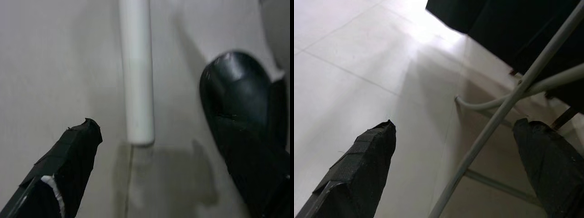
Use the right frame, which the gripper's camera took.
Operator: Figure out the depth difference between the surface at (410, 121) and the closer slanted grey metal leg at (498, 118)
Answer in cm. No need to be exact. Leave out the unit.
Robot: 27
Operator: what depth is the surface at (376, 103) at
Answer in cm. No need to be exact. Leave out the unit.
Robot: 62
Operator: please estimate depth for the surface at (303, 40)
Answer in cm. No need to be exact. Leave out the unit.
Robot: 64
Operator: For this image, is the surface at (403, 98) less than 100cm away from the camera? (Y/N)
Robot: Y
Operator: What depth does the camera see the surface at (365, 62) at, in cm? No need to be exact. Leave out the unit.
Robot: 71
Operator: In this image, is the surface at (550, 134) over 5cm away from the camera? (Y/N)
Robot: Y
Operator: Work out how far the surface at (361, 151) is from the camera's viewpoint. Answer in cm. No need to be exact. Leave out the unit.
Robot: 7
Operator: Work out how far the slanted grey metal leg at (498, 118) is from the surface at (365, 62). Answer in cm. No need to be exact. Leave out the unit.
Robot: 56
